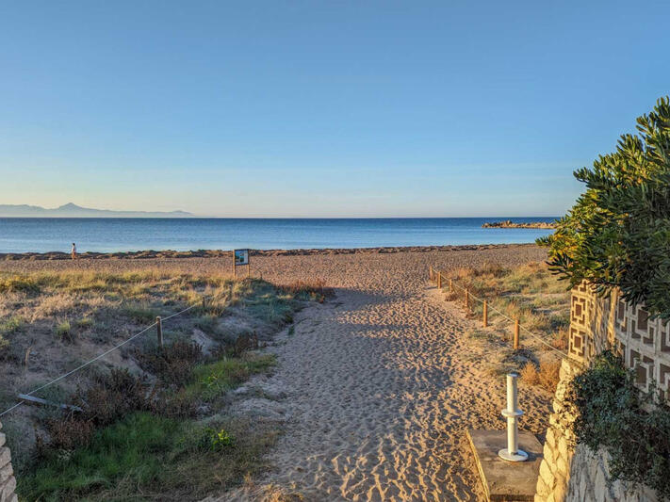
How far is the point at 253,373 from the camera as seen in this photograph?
10.0 metres

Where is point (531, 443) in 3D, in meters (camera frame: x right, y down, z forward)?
(2.76, 2.70, 6.40)

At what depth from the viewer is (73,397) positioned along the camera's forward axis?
276 inches

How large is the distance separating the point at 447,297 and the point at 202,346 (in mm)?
11023

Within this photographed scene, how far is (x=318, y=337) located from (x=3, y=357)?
25.5ft

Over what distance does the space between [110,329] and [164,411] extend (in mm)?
3536

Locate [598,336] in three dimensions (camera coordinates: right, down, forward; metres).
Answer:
(2.43, 0.79, 4.21)

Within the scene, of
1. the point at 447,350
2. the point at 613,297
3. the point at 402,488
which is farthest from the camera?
the point at 447,350

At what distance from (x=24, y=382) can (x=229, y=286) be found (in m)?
11.1

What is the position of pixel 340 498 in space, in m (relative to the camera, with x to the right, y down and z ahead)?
(0.07, 2.93, 5.37)

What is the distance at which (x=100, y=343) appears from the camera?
940cm

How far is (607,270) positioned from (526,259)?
3339 cm

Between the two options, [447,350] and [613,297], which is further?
[447,350]

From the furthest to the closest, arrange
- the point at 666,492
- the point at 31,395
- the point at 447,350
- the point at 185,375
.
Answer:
the point at 447,350, the point at 185,375, the point at 31,395, the point at 666,492

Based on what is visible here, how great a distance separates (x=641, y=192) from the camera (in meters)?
2.88

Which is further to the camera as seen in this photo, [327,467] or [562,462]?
[327,467]

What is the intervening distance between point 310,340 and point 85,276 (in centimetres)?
907

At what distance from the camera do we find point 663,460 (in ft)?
8.53

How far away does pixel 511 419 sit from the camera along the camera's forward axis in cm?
584

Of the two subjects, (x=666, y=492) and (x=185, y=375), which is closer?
(x=666, y=492)

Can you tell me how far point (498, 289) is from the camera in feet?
60.6

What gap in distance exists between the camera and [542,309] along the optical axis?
47.4 feet

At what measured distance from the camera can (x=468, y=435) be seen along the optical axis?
22.6 ft
